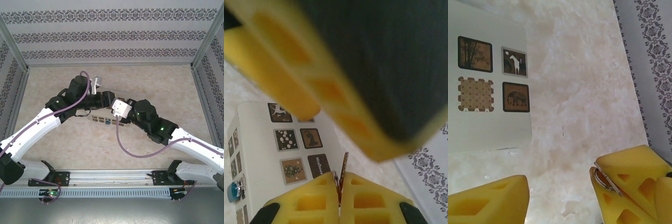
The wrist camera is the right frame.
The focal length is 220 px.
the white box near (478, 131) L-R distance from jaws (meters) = left by 0.130
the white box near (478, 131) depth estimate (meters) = 0.247
